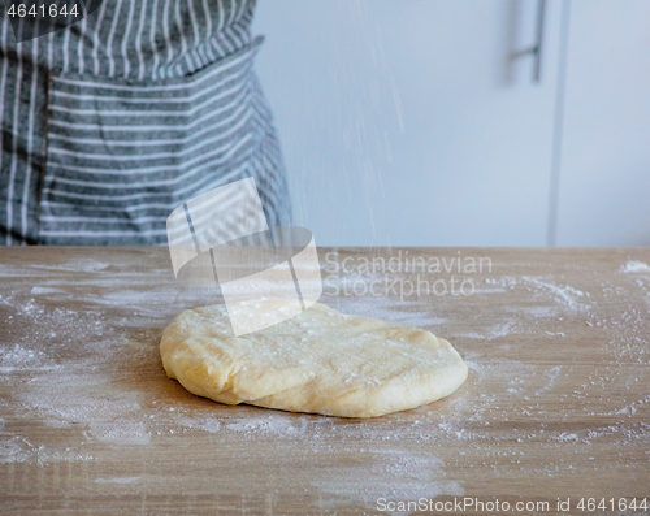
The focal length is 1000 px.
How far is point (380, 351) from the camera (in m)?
0.880
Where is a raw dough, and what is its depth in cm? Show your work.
Pixel: (311, 363)
Edges: (160, 352), (464, 373)
Size in pixels = √((464 − 160)² + (373 − 352)²) = 305 px
Physical size ≈ 26.0 cm
Depth = focal length × physical size / size in pixels = 1000 × 26.0 / 305 = 85.2 cm
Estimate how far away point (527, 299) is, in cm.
104.7
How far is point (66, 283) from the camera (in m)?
1.072
